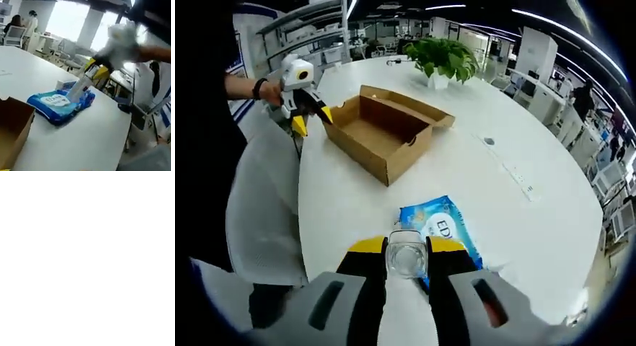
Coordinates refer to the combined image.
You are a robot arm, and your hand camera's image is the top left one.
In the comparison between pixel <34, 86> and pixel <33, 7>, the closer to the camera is pixel <34, 86>.
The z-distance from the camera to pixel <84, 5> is 4.13 m.
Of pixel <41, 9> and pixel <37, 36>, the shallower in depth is pixel <37, 36>.
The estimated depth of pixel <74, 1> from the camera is 4.15 m.
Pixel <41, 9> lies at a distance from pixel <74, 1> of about 1.29 m.
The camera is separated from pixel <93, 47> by 4.34 m.
